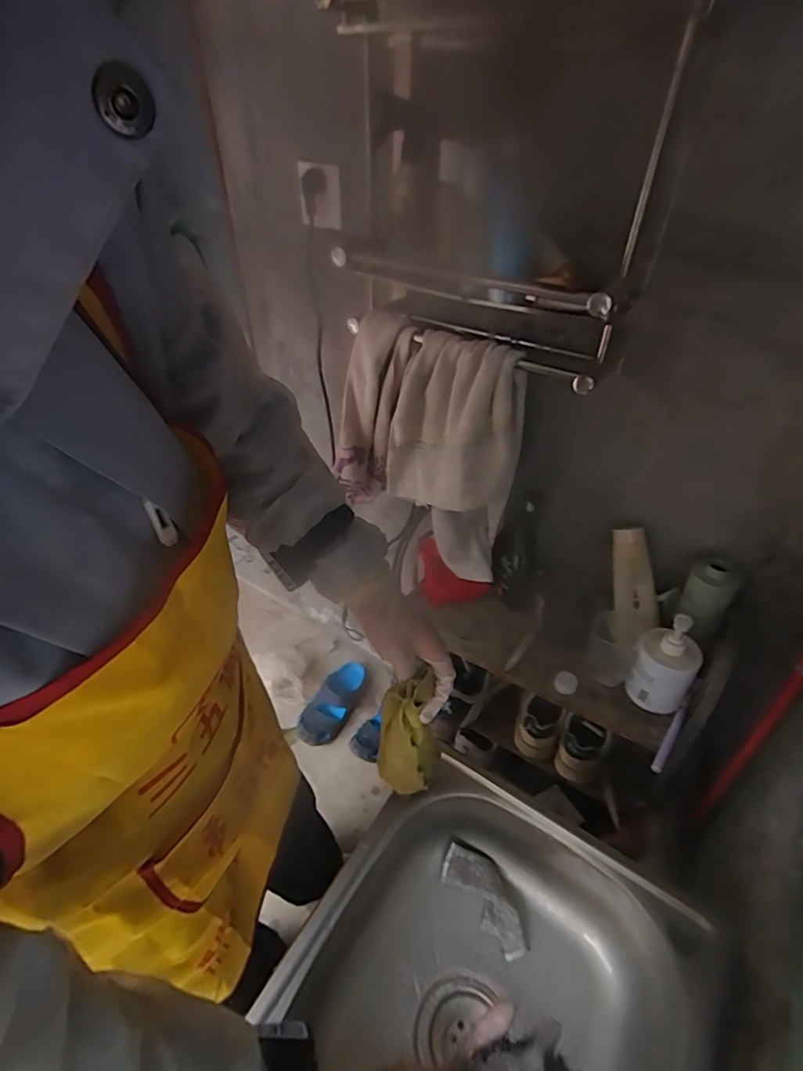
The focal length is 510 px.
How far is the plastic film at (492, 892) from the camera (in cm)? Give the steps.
Edges: (446, 849), (527, 947)
Actual size across the view: about 16.0 cm
Apparent size = sqrt((527 - 446)^2 + (947 - 849)^2) = 127 px
Depth = focal length * actual size / apparent size = 510 * 16.0 / 127 = 64.3 cm
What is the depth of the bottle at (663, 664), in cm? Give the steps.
Edges: (682, 613), (649, 712)
Actual size across the view: about 14.8 cm
Apparent size = sqrt((682 - 649)^2 + (712 - 613)^2) = 104 px
Depth = focal length * actual size / apparent size = 510 * 14.8 / 104 = 72.6 cm
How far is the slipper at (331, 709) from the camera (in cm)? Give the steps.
Edges: (358, 662), (307, 744)
Actual size across the view: about 26.5 cm
Apparent size = sqrt((358 - 307)^2 + (744 - 662)^2) = 97 px
Depth = focal length * actual size / apparent size = 510 * 26.5 / 97 = 139.3 cm
